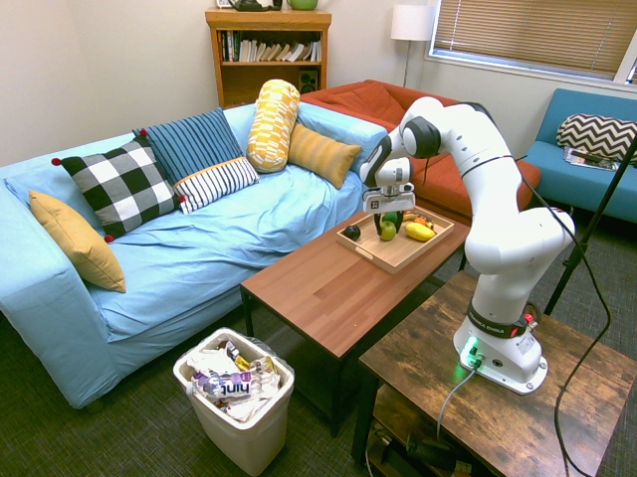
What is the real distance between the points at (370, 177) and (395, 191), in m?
0.18
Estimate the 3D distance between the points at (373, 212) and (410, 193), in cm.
15.3
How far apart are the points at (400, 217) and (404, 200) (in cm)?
6.9
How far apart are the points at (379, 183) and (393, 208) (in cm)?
19.9
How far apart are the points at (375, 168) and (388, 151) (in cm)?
9.8
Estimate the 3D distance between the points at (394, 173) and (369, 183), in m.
0.09
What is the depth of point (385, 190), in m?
1.45
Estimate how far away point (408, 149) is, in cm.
114.0
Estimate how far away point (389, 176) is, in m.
1.32
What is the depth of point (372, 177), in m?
1.30
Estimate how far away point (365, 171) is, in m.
1.32
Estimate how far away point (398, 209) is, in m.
1.50
